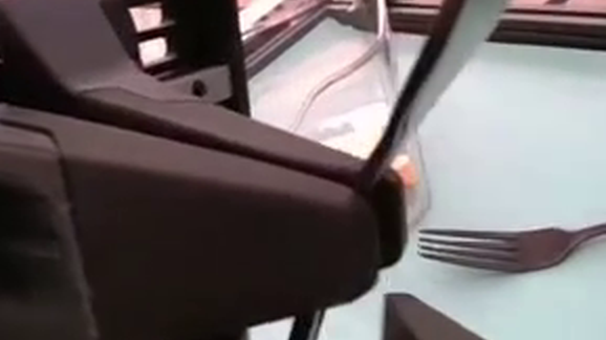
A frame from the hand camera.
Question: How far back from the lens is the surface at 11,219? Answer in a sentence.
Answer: From the lens, the surface at 11,219 is about 3.4 in away.

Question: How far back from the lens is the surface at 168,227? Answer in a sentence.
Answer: From the lens, the surface at 168,227 is about 3.0 in away.

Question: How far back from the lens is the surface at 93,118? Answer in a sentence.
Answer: From the lens, the surface at 93,118 is about 4.1 in away.

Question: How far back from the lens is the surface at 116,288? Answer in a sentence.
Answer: From the lens, the surface at 116,288 is about 3.2 in away.

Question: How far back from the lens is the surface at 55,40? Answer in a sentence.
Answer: From the lens, the surface at 55,40 is about 4.6 in away.

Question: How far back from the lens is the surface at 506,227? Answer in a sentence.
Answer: From the lens, the surface at 506,227 is about 13.4 in away.

